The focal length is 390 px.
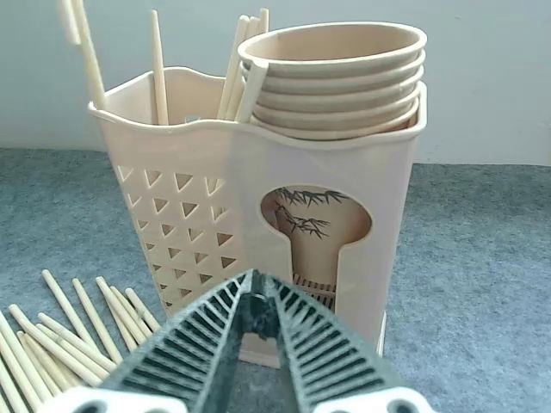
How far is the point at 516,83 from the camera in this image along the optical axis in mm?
396

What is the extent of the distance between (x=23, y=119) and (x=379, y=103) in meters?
0.541

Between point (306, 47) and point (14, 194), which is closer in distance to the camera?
point (306, 47)

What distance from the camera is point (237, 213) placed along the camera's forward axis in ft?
0.589

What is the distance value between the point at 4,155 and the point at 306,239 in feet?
1.687

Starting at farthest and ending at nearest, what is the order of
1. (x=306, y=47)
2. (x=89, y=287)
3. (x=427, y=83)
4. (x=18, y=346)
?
(x=427, y=83) > (x=89, y=287) > (x=18, y=346) > (x=306, y=47)

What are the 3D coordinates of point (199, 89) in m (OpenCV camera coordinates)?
(-0.050, -0.069, 0.226)

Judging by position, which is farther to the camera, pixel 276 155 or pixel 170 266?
pixel 170 266

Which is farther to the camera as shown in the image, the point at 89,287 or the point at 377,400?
the point at 89,287

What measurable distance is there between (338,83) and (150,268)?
0.155m

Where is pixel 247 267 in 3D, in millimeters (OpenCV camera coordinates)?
(-20, 31, 199)

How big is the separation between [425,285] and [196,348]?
236 mm

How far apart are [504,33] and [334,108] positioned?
332mm

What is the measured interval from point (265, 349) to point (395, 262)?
0.443 feet

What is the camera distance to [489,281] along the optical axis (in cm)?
29.3

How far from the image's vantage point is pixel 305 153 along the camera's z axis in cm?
14.9

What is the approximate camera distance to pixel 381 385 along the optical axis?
0.083 meters

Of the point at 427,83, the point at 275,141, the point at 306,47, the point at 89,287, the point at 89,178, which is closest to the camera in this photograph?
the point at 275,141

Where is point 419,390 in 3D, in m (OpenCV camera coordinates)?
(0.077, 0.105, 0.224)

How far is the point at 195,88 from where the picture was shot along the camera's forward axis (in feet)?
0.742

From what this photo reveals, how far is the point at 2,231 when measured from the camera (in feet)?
1.216

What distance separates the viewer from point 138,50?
17.35 inches

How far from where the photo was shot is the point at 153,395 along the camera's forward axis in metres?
0.079
